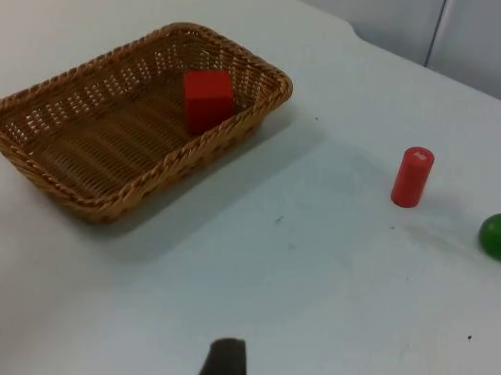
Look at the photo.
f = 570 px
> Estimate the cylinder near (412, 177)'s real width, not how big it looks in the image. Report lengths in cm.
2.8 centimeters
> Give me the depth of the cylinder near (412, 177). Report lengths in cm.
56.2 centimeters
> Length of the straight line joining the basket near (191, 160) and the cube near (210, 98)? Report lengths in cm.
8.1 centimeters
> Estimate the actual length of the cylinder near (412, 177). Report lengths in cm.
6.5 centimeters
